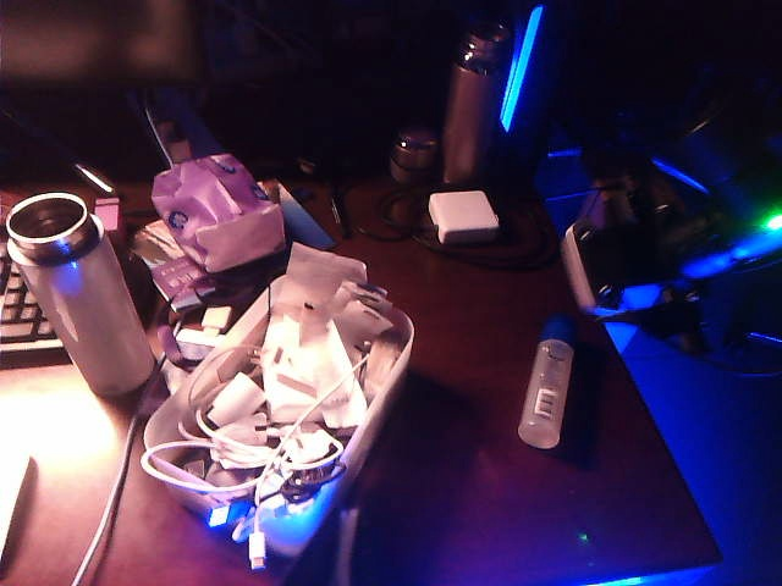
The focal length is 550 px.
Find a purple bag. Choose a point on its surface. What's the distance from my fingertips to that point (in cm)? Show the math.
Where the fingertips would meet: pixel (347, 516), depth ≈ 9.5 cm
Purple bag: pixel (221, 216), depth ≈ 60.2 cm
Ahead = object depth − fingertip depth = 60.2 − 9.5 = 50.7 cm
Right of the fingertips ≈ -18.5 cm
Down from the fingertips ≈ -12.2 cm
Straight-line distance = √(ahead² + right² + down²) = √(50.7² + (-18.5)² + (-12.2)²) = 55.3 cm
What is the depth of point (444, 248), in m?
0.715
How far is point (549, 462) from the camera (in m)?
0.532
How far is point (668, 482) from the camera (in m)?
0.529
